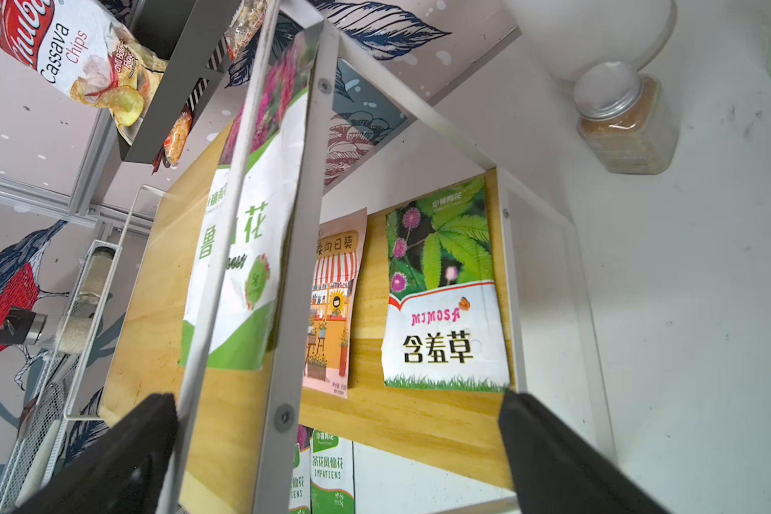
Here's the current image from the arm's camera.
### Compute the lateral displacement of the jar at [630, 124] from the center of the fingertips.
Right: 9.0 inches

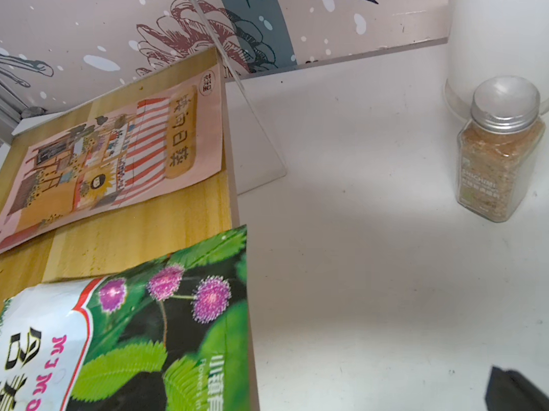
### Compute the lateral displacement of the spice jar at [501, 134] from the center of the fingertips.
Right: 4.7 inches

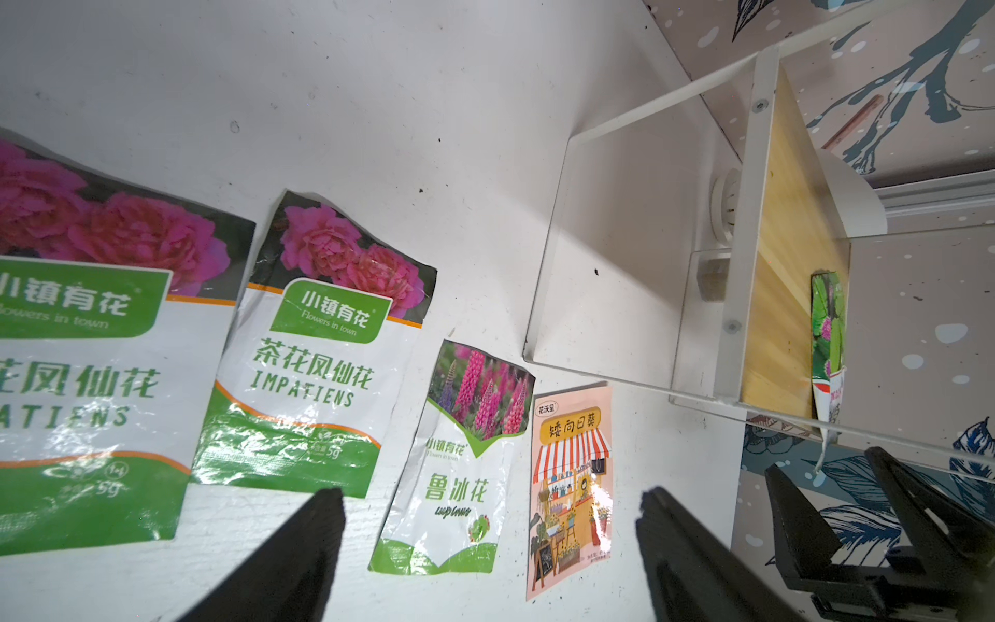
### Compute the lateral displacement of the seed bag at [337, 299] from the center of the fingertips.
Left: 3.6 inches

